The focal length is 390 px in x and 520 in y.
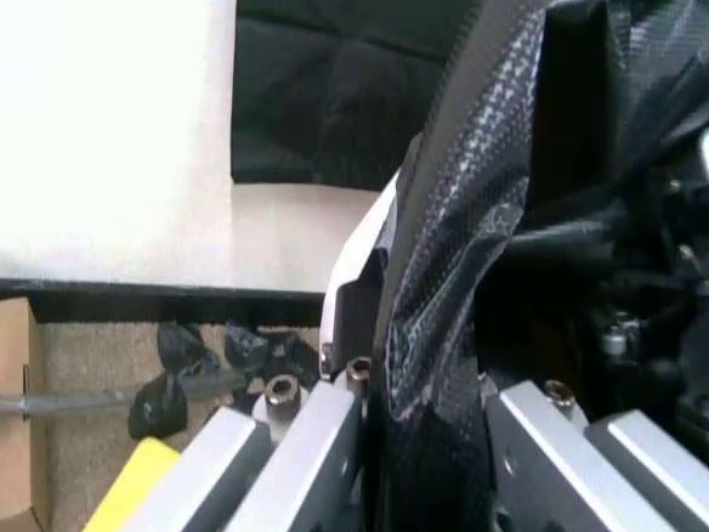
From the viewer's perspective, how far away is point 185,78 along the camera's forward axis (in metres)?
0.360

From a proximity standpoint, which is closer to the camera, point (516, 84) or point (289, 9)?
point (516, 84)

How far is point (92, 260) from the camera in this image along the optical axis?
448mm

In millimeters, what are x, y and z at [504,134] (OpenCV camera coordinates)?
(29, -19, 75)

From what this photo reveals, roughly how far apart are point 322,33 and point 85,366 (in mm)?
395

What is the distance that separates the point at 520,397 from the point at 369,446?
0.109ft

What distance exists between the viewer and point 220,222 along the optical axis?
18.21 inches

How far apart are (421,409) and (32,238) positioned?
1.595 ft

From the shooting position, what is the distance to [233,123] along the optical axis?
0.366 metres

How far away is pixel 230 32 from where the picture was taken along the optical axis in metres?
0.351

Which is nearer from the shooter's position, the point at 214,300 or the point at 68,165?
the point at 68,165

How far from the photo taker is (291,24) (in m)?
0.337

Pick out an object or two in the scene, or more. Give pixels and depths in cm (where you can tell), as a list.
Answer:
- wrinkled garbage bag (457, 272): 7.8 cm
- trash bin (362, 248)

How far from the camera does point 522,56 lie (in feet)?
0.241

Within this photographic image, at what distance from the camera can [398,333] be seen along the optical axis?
0.079 meters

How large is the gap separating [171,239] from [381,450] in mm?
438

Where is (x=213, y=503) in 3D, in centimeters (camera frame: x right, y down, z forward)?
(-2.4, 3.0, 6.5)

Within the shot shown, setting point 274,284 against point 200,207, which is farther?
point 274,284
